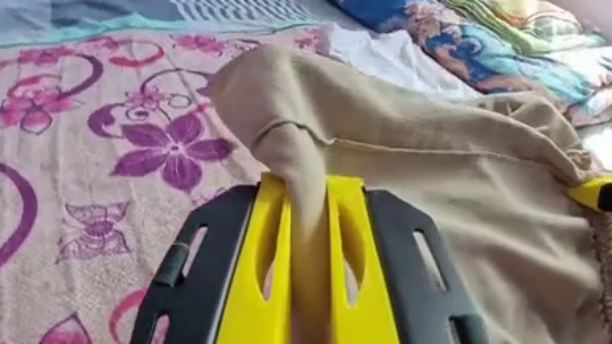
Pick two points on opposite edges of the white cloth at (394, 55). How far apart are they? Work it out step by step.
True size ≈ 52.2 cm
Endpoints: (322, 27), (470, 86)
Size in pixels = √((470 − 322)² + (86 − 27)²) = 159 px
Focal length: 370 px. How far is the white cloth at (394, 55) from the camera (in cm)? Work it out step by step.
Distance from the camera = focal length × true size ÷ size in pixels = 370 × 52.2 ÷ 159 = 121.5 cm
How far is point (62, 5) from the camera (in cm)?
128.6
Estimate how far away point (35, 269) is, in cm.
41.8
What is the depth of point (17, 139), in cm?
59.5
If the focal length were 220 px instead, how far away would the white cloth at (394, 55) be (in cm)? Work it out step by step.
Distance from the camera = focal length × true size ÷ size in pixels = 220 × 52.2 ÷ 159 = 72.2 cm
